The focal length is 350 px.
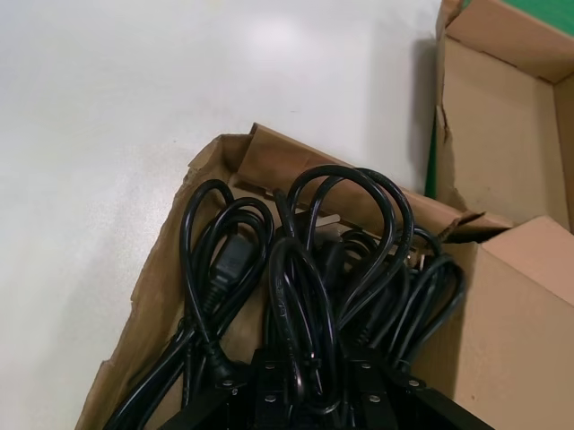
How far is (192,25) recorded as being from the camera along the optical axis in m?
0.315

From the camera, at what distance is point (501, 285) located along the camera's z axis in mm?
292

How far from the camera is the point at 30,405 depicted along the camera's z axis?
209 millimetres

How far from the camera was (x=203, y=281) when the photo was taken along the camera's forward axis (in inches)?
9.02

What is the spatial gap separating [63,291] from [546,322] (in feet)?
1.264

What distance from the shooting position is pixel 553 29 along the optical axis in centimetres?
36.9

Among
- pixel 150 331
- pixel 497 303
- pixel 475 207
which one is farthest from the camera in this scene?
pixel 475 207

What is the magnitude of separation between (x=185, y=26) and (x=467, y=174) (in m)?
0.303

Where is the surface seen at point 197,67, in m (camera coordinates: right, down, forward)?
(-0.080, -0.131, 0.305)

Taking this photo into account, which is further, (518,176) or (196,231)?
(518,176)

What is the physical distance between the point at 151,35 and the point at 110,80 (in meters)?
0.057

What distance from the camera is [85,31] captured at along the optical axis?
285 mm

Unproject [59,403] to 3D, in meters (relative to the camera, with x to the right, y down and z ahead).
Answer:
(-0.141, 0.115, 0.213)

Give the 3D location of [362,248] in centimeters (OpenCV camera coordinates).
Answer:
(5.8, 2.5, 27.4)

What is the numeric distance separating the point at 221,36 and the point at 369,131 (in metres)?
0.164

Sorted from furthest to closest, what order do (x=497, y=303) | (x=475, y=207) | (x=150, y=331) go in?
(x=475, y=207), (x=497, y=303), (x=150, y=331)

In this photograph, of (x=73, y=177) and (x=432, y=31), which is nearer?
(x=73, y=177)

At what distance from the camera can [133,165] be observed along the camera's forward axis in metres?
0.266

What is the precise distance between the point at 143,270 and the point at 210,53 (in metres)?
0.209

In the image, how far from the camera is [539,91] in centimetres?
42.0

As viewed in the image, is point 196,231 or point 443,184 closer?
point 196,231

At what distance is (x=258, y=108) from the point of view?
311 millimetres

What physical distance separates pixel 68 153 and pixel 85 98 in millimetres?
48
